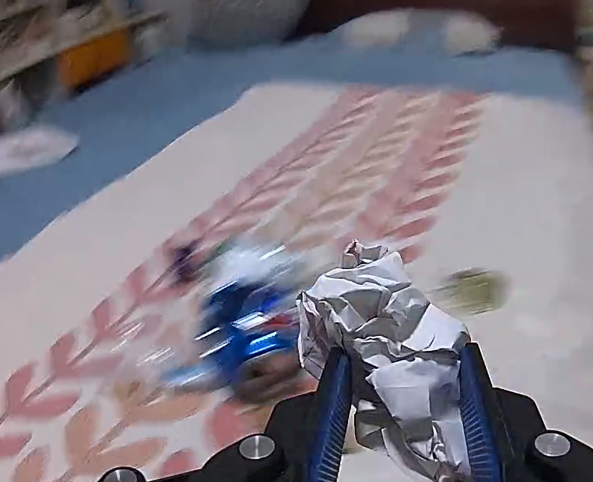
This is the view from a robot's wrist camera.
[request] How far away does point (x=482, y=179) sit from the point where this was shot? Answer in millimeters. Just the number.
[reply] 637
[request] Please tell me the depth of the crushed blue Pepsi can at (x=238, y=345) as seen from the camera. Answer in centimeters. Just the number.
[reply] 36.0
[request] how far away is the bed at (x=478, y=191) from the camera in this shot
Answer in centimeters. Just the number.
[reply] 61.2
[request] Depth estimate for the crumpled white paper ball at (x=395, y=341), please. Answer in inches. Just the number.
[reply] 4.9
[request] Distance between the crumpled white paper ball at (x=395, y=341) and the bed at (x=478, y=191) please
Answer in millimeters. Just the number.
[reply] 547
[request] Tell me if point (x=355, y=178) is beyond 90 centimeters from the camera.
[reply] no
